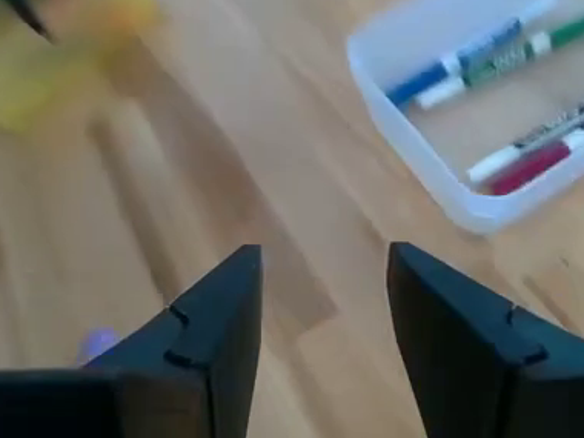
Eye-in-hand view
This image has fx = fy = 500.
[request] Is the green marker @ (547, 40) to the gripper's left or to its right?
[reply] right
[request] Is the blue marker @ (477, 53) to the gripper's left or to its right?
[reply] right
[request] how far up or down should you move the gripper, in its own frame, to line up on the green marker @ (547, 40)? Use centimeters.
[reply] 2.7 up
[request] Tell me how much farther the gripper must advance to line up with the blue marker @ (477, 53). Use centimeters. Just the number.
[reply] 23.0
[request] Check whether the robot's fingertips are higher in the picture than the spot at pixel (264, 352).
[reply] yes
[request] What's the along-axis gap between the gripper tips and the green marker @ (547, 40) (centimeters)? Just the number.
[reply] 22.2
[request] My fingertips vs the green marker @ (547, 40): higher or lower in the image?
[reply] lower
